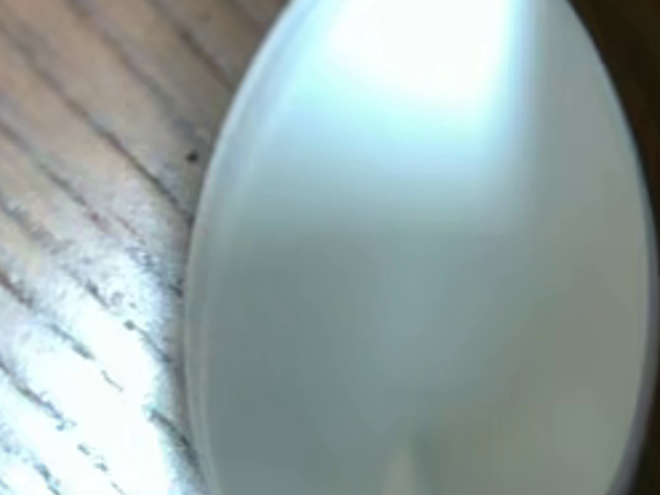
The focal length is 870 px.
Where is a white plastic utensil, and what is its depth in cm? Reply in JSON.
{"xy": [424, 278], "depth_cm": 7.2}
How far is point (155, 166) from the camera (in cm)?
7.6
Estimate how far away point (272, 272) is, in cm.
7.3
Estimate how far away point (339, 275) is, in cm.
7.3
